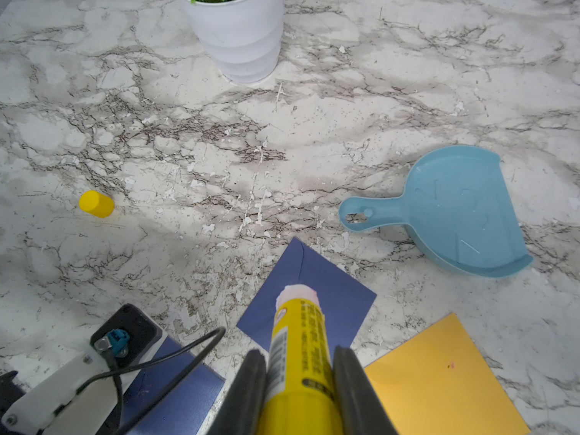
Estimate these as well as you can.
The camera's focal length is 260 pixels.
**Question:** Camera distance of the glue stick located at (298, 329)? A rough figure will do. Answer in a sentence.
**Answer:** The distance between the lens and the glue stick located at (298, 329) is 9 centimeters.

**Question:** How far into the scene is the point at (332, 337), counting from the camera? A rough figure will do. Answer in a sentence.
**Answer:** In camera coordinates, the point at (332, 337) has a depth of 27 centimeters.

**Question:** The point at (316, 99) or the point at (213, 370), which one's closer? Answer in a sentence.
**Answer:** Of the two, the point at (213, 370) and the point at (316, 99), the one nearest the camera is the point at (213, 370).

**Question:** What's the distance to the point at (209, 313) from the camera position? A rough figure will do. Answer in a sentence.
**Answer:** The camera sees the point at (209, 313) at a depth of 29 centimeters.

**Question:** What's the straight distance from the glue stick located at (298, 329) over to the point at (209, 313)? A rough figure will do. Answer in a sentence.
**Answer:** From the glue stick located at (298, 329) to the point at (209, 313) it is 23 centimeters.

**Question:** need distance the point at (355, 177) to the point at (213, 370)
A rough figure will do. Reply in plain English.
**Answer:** Straight-line distance, the point at (355, 177) to the point at (213, 370): 26 centimeters.

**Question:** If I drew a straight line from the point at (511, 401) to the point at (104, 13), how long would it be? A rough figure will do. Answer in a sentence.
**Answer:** Measured in 3D, the distance from the point at (511, 401) to the point at (104, 13) is 75 centimeters.

